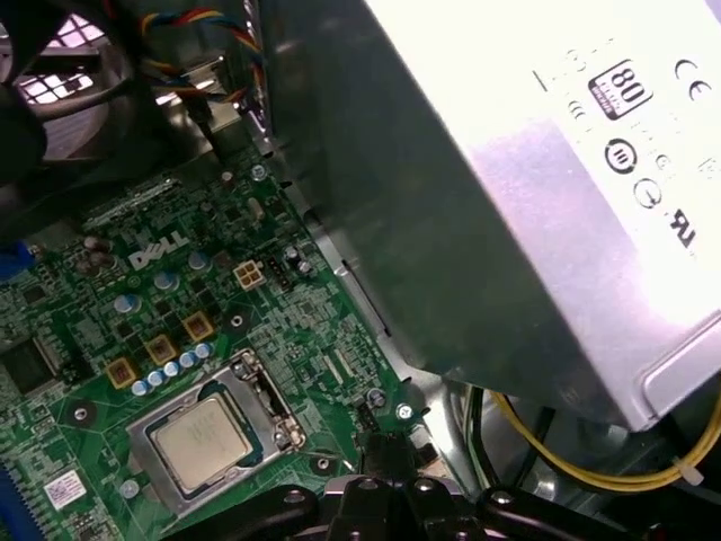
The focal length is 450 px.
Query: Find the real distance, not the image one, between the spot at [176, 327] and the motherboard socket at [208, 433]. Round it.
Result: About 5 cm.
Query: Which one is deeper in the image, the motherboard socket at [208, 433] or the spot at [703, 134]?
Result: The motherboard socket at [208, 433].
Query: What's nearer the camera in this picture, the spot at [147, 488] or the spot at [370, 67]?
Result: The spot at [370, 67].
